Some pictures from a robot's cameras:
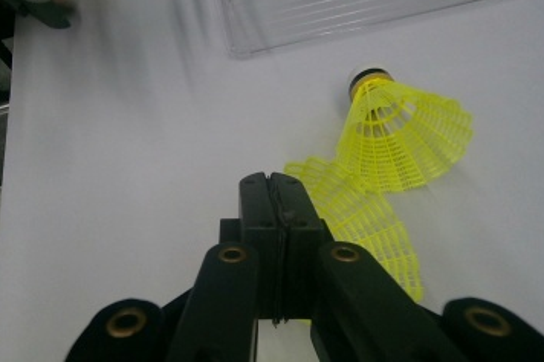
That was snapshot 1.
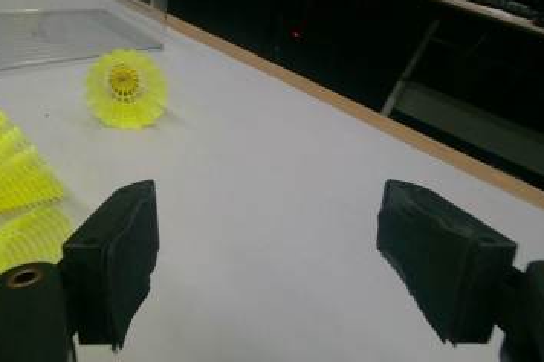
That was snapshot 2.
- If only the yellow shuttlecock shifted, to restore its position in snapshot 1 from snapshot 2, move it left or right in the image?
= right
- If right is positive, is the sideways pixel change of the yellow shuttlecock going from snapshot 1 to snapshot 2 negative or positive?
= negative
